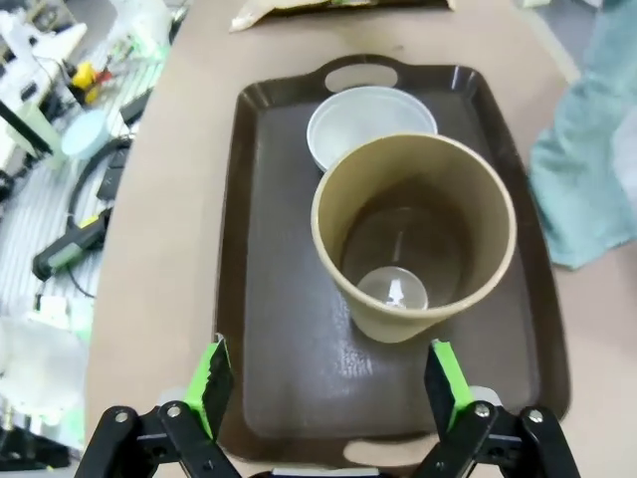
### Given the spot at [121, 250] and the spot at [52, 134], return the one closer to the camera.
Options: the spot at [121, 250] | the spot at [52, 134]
the spot at [121, 250]

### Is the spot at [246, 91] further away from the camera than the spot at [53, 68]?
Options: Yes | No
No

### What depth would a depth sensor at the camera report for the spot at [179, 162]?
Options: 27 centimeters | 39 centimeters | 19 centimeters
39 centimeters

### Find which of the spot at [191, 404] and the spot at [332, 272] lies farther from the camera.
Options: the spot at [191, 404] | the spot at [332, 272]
the spot at [332, 272]

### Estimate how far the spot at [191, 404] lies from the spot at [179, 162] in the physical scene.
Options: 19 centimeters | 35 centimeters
35 centimeters

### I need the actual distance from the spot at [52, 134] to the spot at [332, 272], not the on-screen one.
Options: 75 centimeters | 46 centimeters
75 centimeters

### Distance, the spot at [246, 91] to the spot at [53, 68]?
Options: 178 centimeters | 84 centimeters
84 centimeters

